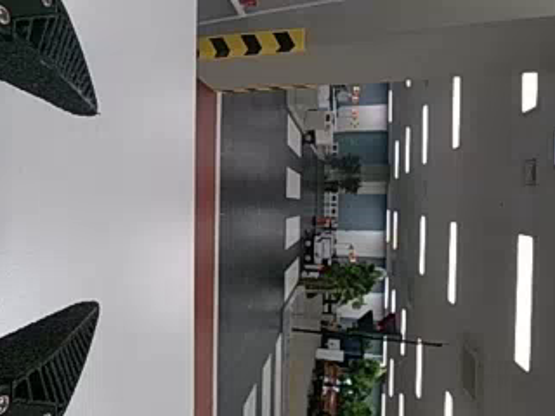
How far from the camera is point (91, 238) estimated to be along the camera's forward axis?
0.345m

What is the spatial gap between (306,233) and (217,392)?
20.554 feet

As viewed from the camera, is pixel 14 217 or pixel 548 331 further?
pixel 548 331

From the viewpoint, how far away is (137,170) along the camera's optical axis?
1.396 feet

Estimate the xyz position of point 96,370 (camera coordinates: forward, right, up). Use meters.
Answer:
(0.358, -0.179, -0.161)

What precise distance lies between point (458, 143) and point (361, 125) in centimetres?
406.4

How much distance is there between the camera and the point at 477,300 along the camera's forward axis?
4.998m

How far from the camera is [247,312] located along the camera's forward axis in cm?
411.1

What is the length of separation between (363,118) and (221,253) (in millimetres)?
7466

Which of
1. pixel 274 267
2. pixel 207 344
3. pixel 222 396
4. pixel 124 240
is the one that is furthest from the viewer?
pixel 274 267

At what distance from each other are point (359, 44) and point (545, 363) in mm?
3115

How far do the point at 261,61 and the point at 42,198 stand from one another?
88.53 inches

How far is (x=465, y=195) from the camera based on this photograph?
5.586 meters

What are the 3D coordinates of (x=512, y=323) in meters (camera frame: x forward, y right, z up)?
(4.016, 2.380, -1.175)

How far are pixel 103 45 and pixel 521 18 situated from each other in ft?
7.068

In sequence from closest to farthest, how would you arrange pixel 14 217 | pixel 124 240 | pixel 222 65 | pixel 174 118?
1. pixel 14 217
2. pixel 124 240
3. pixel 174 118
4. pixel 222 65

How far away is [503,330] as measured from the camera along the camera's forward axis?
423.2 cm

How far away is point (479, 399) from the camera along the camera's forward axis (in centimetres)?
479.1

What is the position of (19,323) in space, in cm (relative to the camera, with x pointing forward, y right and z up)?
(26.8, -19.5, -8.7)

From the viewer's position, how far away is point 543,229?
3.442 meters

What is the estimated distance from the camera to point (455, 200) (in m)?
6.067

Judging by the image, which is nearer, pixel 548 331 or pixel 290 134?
pixel 548 331
